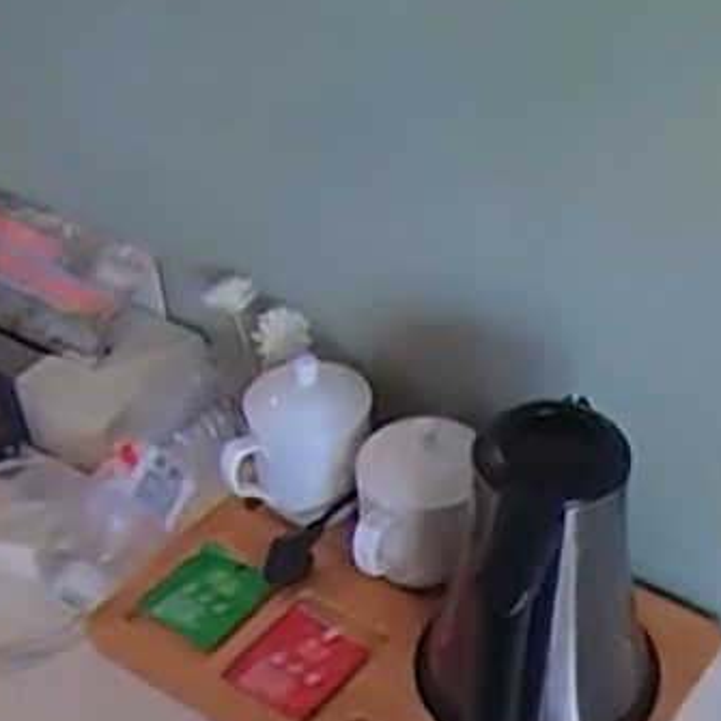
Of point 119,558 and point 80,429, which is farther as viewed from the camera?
point 80,429

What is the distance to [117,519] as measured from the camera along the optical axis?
0.90 m

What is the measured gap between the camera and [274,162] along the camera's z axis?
111.1 centimetres

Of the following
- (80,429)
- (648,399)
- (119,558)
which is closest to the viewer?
(648,399)

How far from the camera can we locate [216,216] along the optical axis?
4.093 feet

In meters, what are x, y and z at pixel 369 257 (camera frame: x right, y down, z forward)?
(0.009, -0.100, 1.275)

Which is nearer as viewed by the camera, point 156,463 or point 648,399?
point 648,399

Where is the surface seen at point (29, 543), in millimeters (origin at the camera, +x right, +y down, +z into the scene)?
(-234, 130, 921)

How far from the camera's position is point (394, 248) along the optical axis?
122.8 centimetres

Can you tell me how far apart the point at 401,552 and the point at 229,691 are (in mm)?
143

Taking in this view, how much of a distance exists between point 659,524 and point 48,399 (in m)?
0.47

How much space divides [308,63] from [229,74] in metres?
0.06

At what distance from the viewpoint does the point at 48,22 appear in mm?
907

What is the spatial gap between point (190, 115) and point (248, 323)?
18.8 cm

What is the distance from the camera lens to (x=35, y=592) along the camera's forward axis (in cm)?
92.0

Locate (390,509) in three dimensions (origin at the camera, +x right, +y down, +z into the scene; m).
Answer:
(0.019, 0.093, 0.810)

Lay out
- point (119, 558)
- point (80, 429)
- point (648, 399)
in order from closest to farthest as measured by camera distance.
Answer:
point (648, 399) < point (119, 558) < point (80, 429)

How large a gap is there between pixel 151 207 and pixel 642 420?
2.066 feet

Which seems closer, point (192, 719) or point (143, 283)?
point (192, 719)

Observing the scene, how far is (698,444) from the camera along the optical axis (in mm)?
779

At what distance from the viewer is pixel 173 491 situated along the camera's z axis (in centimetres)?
91.6

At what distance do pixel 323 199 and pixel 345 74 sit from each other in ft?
0.80

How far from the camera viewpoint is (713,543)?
81.9 centimetres
